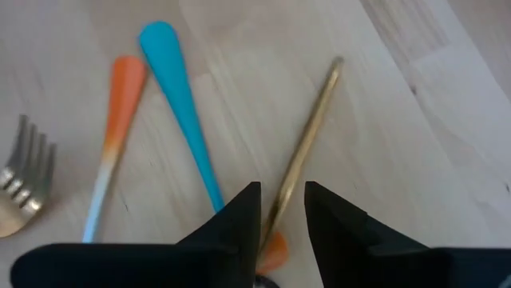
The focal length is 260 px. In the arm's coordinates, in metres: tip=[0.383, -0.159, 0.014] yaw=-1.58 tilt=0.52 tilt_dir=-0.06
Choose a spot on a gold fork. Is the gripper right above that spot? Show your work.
Gold fork: at (27, 172)
Going straight down, the gripper lands at: (277, 191)
Offset right in the picture ≈ -0.123 m
Offset up in the picture ≈ 0.010 m
Picture right, in the arm's axes = (cos(yaw), sin(yaw)) = (cos(-1.58), sin(-1.58)) = (-0.009, -1.000)
Picture up, in the arm's axes = (-sin(yaw), cos(yaw)) = (1.000, -0.009)
Move = offset right × picture right + offset up × picture up = -0.123 × (-0.009, -1.000) + 0.010 × (1.000, -0.009) = (0.011, 0.123) m
Goal = tip + move = (0.383, -0.159) + (0.011, 0.123) = (0.394, -0.036) m
Distance to move = √(0.011² + 0.123²) = 0.123 m
Lined up (within 0.02 m)? 0.123 ≥ 0.02, so no
